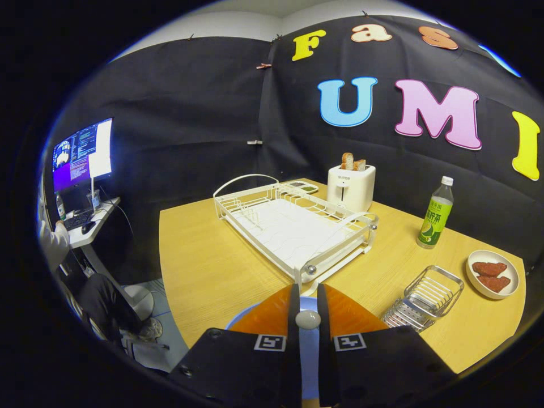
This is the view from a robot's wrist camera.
(1) I want to know how far the white toaster at (351,187) is from the camera. Give it in metres. Return JSON.
Solution: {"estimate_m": 0.469}
(2) Determine the additional camera distance of the green-labelled bottle at (436,214) over the spoon at (307,319). Give it in metres. Return JSON.
Solution: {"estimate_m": 0.221}
(3) Please tell me whether the wooden table at (209,266) or the white dish rack at (294,226) is farther from the camera. Return JSON.
Solution: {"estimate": "white dish rack"}
(4) I'm checking: pixel (275,335) further than 0.2 m from the camera? Return JSON.
Solution: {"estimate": false}
(5) does pixel (446,188) sit further than 0.2 m away from the lens
Return JSON.
Solution: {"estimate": true}
(6) What depth does the camera see pixel (202,183) at in metres? Return JSON.
Solution: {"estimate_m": 1.029}
(7) What's farther from the viewpoint: pixel (326,321) or pixel (276,115)? Return JSON.
Solution: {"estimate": "pixel (276,115)"}
(8) What's the distance from my viewpoint to pixel (358,117) in metres? Return JSON.
Solution: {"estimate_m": 0.654}
